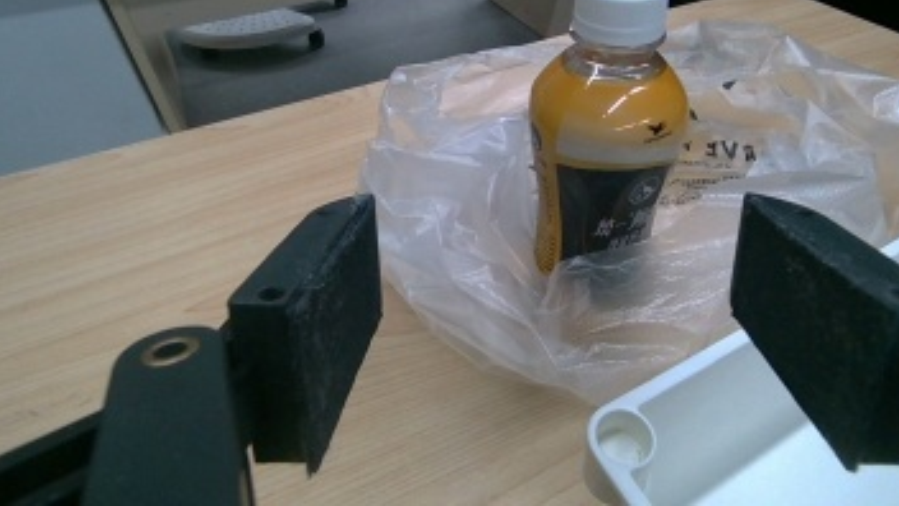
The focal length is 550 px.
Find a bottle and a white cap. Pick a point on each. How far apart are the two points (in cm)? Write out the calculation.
Bottle: pixel (609, 111), depth ≈ 18.5 cm
White cap: pixel (619, 1), depth ≈ 17.0 cm
Offset across the image ≈ 3.2 cm
Depth offset = 18.5 − 17.0 = 1.5 cm
Distance = √(offset across the image² + depth offset²) = √(3.2² + 1.5²) = 3.5 cm
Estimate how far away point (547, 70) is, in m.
0.20
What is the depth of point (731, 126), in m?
0.35
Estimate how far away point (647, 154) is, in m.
0.19
